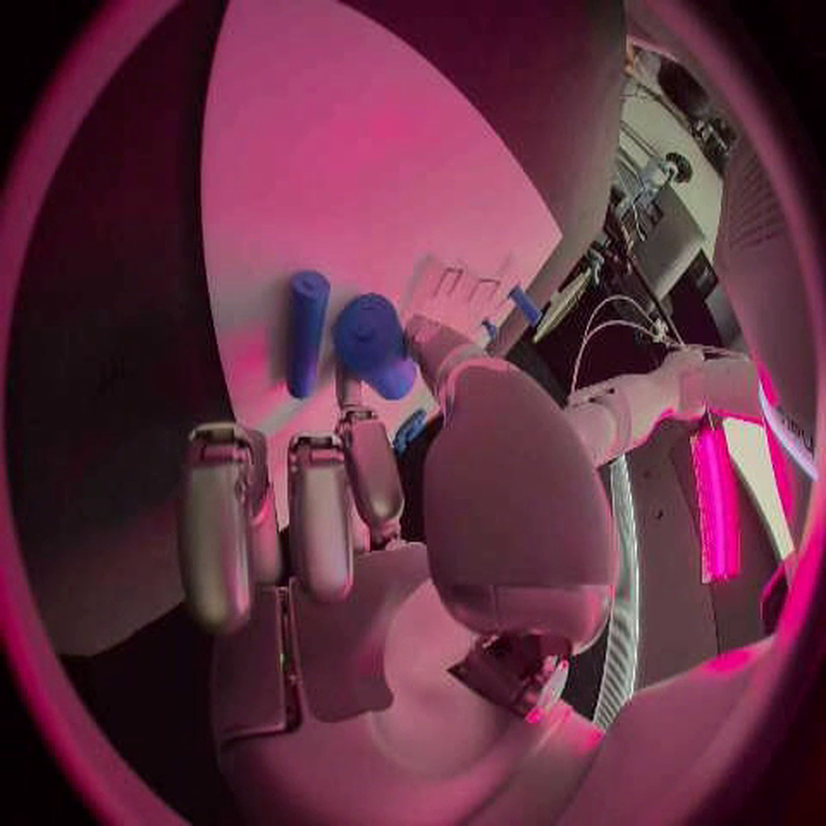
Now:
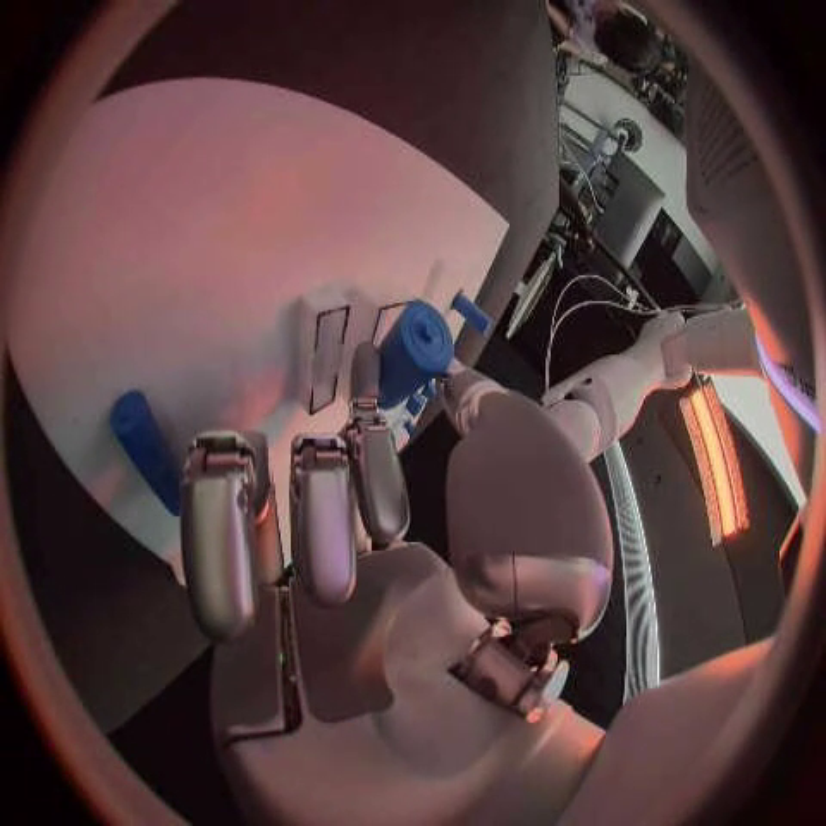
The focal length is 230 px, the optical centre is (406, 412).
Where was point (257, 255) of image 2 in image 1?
[418, 208]
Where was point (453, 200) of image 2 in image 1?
[531, 208]
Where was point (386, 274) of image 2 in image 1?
[478, 253]
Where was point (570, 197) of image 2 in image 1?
[614, 217]
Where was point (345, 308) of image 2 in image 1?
[458, 271]
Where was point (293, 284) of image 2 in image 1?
[429, 239]
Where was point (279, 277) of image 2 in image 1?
[424, 230]
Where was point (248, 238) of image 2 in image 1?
[419, 193]
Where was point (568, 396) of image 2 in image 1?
[592, 400]
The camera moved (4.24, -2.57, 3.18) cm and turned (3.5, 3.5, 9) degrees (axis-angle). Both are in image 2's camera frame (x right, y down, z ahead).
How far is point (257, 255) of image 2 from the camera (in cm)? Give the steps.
In image 1: (418, 208)
Lens distortion: too large to triangulate
Estimated depth ≈ 6.6 cm
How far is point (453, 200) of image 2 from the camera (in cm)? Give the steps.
In image 1: (531, 208)
Lens distortion: too large to triangulate
Estimated depth ≈ 13.6 cm
